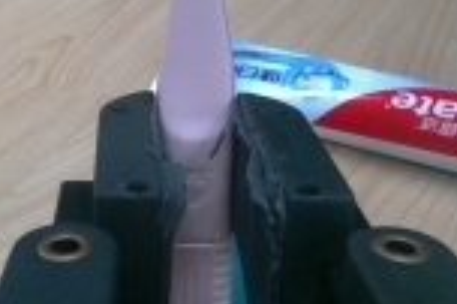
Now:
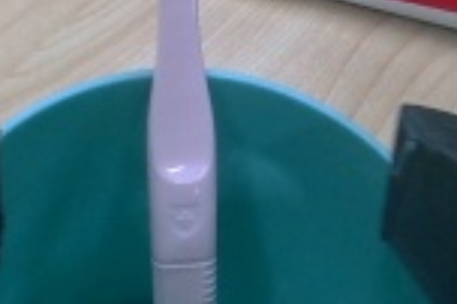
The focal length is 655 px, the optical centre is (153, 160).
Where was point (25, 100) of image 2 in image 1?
[22, 218]
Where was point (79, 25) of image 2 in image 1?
[68, 152]
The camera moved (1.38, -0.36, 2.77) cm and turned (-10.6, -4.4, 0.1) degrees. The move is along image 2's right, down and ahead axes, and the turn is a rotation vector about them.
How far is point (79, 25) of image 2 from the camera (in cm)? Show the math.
Same point in image 1: (68, 152)
Lens distortion: small
Without the rotation = (68, 152) rotated by (10.6, 4.4, -0.1) degrees = (118, 30)
Disparity in x = 118 - 79 = 39 px
Pixels from centre = 118 - 153 = -35 px
Depth = (focal length * move right - pixels from centre * move ahead) / disparity = (655 * 1.38 - (-35) * 2.77) / 39 = (903.9 - (-96.95)) / 39 = 1000.85 / 39 = 25.7 cm
